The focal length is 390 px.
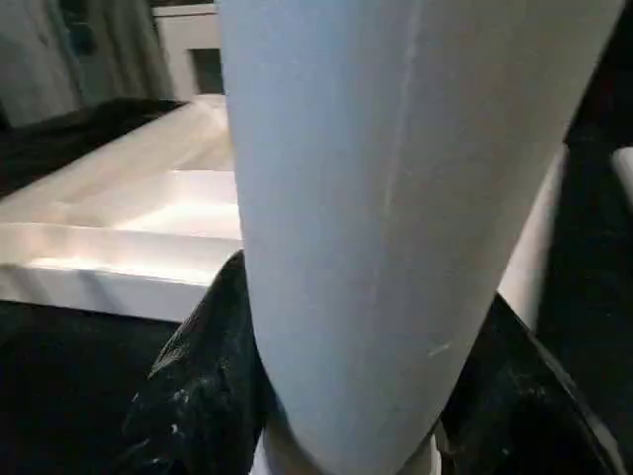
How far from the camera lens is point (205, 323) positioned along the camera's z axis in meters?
0.073

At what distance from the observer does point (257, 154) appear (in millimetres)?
52

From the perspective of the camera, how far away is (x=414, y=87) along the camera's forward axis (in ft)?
0.132

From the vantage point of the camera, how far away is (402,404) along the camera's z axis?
6.9cm

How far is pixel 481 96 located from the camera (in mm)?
41

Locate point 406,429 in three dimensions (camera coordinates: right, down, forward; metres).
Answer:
(0.018, 0.037, 0.074)

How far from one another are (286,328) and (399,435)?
0.033 metres

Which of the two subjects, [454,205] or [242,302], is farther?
[242,302]

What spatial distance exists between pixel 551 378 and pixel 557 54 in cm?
5.0

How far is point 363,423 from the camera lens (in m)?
0.071

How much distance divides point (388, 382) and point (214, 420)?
29 mm

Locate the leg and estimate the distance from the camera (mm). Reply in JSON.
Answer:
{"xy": [396, 217], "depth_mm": 48}

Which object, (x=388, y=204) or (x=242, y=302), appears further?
(x=242, y=302)

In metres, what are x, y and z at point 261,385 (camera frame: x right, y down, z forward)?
(-0.010, 0.029, 0.078)

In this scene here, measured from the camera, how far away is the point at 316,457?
0.257 feet

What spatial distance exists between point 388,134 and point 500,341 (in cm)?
4.9

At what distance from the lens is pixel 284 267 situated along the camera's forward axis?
0.058 metres

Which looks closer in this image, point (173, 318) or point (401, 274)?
point (401, 274)
